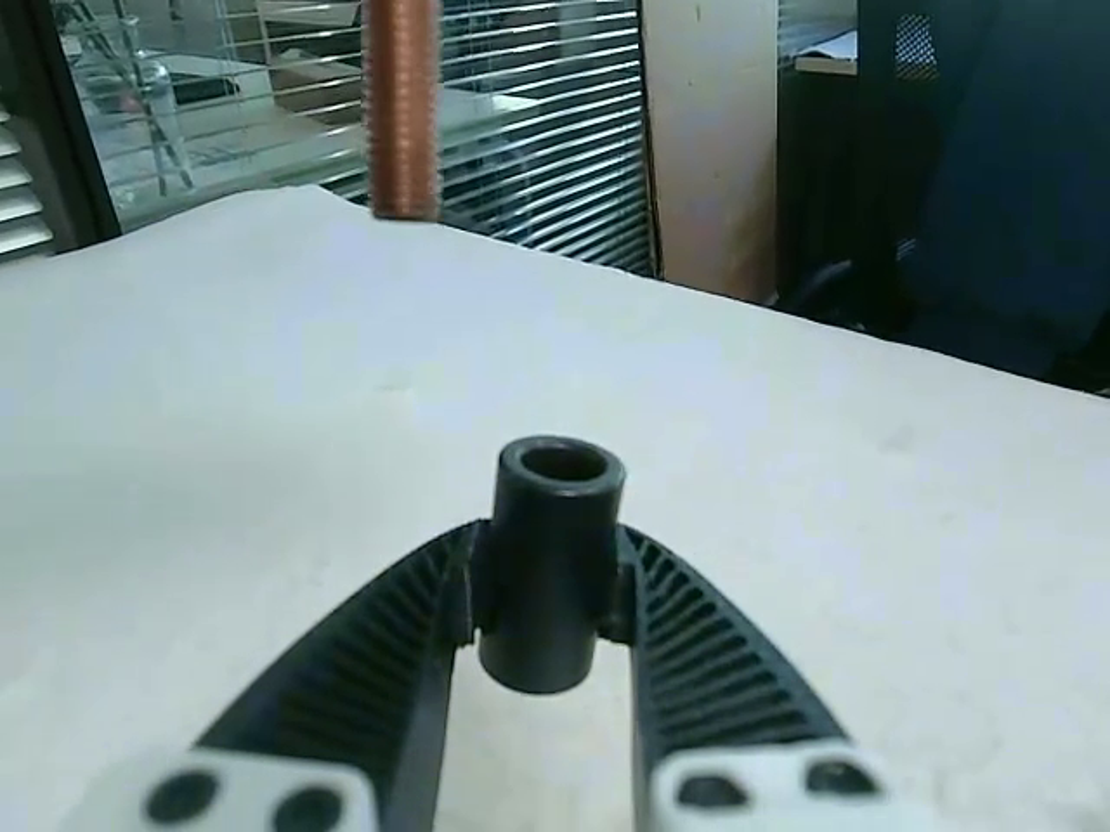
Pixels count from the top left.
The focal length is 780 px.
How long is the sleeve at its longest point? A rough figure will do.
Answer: Roughly 0.04 meters
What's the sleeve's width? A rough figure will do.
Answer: Roughly 0.02 meters
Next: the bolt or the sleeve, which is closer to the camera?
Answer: The bolt
